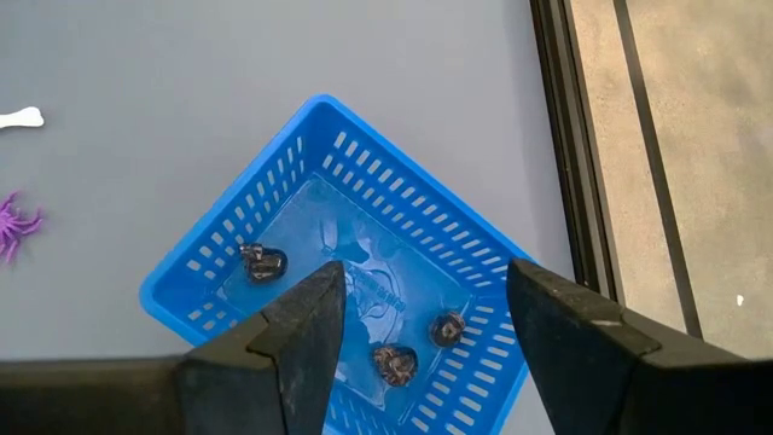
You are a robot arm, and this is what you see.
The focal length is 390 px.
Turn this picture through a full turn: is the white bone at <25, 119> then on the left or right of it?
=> left
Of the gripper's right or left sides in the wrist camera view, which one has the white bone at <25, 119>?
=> left
